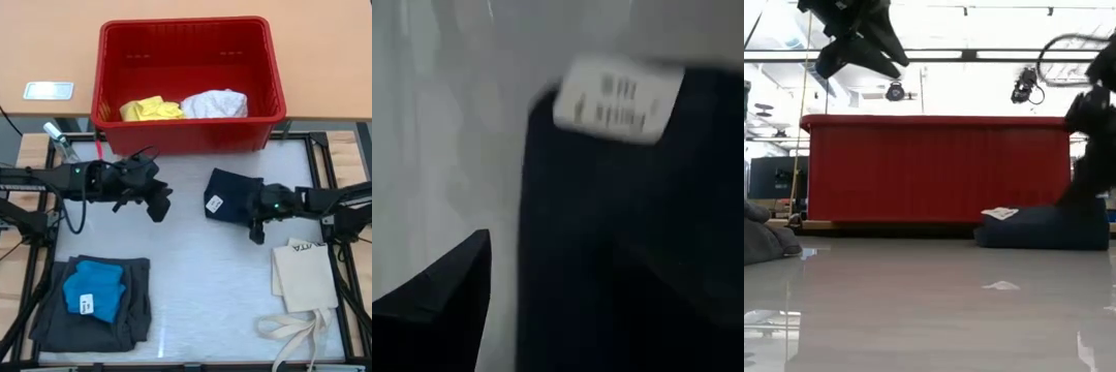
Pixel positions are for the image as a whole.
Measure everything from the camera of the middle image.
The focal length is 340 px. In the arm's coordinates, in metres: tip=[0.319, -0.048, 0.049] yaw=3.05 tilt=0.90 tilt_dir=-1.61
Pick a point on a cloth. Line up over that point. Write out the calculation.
Cloth: pixel (649, 196)
Going straight down, the gripper lands at: (546, 280)
Offset right in the image ≈ 0.049 m
Offset up in the image ≈ 0.036 m
Image right, in the arm's axes = (cos(yaw), sin(yaw)) = (cos(3.05), sin(3.05)) = (-0.996, 0.091)
Image up, in the arm's axes = (-sin(yaw), cos(yaw)) = (-0.091, -0.996)
Move = offset right * image right + offset up * image up = 0.049 * (-0.996, 0.091) + 0.036 * (-0.091, -0.996) = (-0.052, -0.031) m
Goal = tip + move = (0.319, -0.048) + (-0.052, -0.031) = (0.267, -0.079) m
Length of the move = sqrt((-0.052)^2 + (-0.031)^2) = 0.061 m
Already lined up (within 0.02 m)? 0.061 >= 0.02, so no
